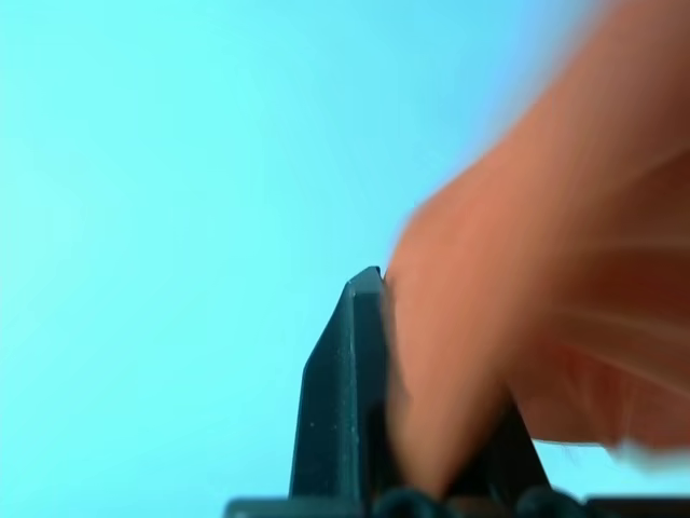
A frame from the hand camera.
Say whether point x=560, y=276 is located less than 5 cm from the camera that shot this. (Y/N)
N
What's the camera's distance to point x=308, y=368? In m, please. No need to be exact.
0.07 m
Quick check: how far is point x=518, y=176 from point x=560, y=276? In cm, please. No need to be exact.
3 cm
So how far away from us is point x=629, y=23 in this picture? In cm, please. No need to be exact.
10 cm
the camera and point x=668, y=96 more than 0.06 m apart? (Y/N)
Y
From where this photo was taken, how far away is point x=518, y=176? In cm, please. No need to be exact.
9 cm
